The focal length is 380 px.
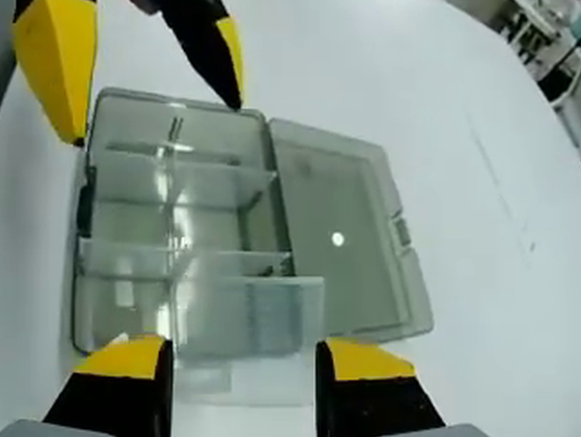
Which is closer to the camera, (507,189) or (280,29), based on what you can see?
(280,29)

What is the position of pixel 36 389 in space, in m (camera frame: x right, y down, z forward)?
(-0.131, 0.098, 0.155)

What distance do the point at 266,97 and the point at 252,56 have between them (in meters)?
0.059

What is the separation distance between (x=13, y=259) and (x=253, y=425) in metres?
0.173

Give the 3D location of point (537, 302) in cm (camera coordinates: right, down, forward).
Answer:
(31.2, 11.3, 39.4)

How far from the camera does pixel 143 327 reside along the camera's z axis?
0.199 meters

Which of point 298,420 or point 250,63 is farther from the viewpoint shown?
point 250,63

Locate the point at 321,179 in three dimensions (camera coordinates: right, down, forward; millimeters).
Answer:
(23, -29, 280)

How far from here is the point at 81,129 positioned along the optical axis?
8.8 cm

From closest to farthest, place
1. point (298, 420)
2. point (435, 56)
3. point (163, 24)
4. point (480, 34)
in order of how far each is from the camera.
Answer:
1. point (298, 420)
2. point (163, 24)
3. point (435, 56)
4. point (480, 34)

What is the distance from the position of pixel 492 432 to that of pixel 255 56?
441mm

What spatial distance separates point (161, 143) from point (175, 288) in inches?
4.30

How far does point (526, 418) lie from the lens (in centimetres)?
30.3

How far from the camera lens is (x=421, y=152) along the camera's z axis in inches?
16.02

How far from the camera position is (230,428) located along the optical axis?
0.196 m

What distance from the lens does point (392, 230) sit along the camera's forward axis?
11.39 inches

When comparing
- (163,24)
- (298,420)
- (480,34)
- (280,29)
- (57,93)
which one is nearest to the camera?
(57,93)

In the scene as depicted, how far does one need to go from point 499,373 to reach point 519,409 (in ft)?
0.183

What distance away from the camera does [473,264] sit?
36.0 centimetres

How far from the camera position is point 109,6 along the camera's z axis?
302mm

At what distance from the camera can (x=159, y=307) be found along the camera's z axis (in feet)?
0.685

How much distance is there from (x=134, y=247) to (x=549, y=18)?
13.927 ft

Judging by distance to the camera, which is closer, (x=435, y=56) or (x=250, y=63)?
(x=250, y=63)
